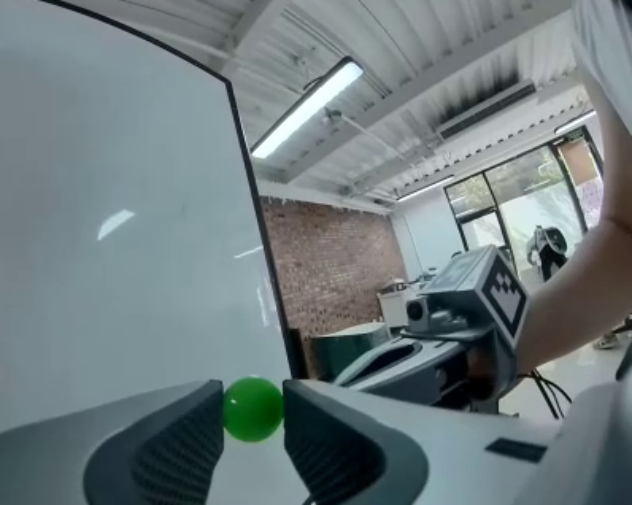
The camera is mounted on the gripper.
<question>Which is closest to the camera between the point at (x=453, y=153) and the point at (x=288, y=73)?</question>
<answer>The point at (x=288, y=73).</answer>
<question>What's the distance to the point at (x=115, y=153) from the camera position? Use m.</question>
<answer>0.25 m.</answer>
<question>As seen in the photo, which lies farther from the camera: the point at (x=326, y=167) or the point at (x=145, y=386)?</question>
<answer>The point at (x=326, y=167).</answer>
